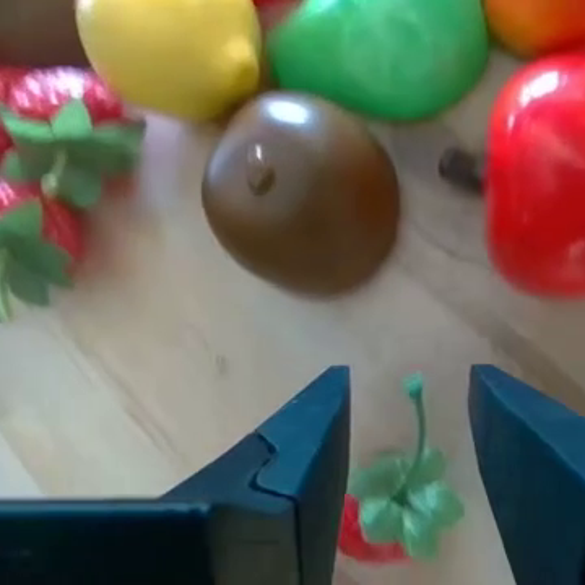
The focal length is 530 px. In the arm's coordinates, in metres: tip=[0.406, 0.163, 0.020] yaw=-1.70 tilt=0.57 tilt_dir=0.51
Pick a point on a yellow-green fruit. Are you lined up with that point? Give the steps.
Yellow-green fruit: at (171, 47)
Where the gripper would land: (445, 373)
Offset right in the picture ~ -0.059 m
Offset up in the picture ~ 0.078 m
Picture right, in the arm's axes = (cos(yaw), sin(yaw)) = (cos(-1.70), sin(-1.70)) = (-0.129, -0.992)
Picture up, in the arm's axes = (-sin(yaw), cos(yaw)) = (0.992, -0.129)
Move = offset right * picture right + offset up * picture up = -0.059 * (-0.129, -0.992) + 0.078 * (0.992, -0.129) = (0.085, 0.048) m
New position = tip + move = (0.406, 0.163) + (0.085, 0.048) = (0.491, 0.211) m
Distance to move = sqrt(0.085**2 + 0.048**2) = 0.098 m
Lined up (within 0.02 m)? 0.098 >= 0.02, so no
